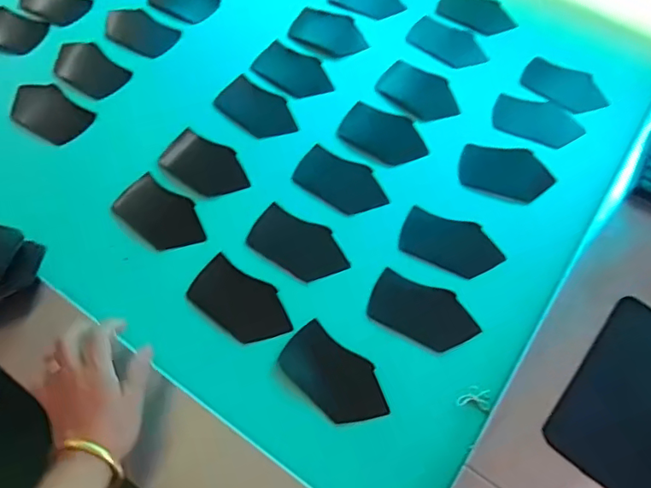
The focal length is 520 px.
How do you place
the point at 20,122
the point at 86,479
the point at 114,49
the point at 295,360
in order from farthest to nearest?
1. the point at 114,49
2. the point at 20,122
3. the point at 295,360
4. the point at 86,479

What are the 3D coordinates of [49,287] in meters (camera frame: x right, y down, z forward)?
(-0.322, 0.050, 0.602)

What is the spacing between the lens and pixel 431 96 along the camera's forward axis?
2.586ft

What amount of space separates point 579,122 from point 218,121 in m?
0.537

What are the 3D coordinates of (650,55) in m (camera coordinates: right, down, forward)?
(0.526, -0.306, 0.837)

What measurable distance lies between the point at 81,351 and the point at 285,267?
0.254 metres

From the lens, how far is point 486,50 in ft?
2.750

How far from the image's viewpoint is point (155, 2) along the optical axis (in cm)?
88.5

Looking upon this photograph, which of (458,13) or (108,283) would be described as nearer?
(108,283)

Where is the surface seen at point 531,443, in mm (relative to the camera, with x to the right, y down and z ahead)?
(216, 209, 541)

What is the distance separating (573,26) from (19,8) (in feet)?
3.027

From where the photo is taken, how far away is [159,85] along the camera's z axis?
2.599ft

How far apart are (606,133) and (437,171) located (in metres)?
0.251

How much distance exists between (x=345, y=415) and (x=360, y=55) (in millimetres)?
557

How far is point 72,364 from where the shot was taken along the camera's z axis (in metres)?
0.477

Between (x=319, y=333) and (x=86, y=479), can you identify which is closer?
(x=86, y=479)

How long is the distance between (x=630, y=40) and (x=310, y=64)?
537mm

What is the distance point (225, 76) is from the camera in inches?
31.51

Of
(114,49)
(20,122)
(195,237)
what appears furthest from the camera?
(114,49)

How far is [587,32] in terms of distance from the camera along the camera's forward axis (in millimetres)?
859

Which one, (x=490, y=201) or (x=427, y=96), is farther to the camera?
(x=427, y=96)

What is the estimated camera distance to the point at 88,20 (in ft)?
2.789

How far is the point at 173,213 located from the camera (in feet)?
2.217
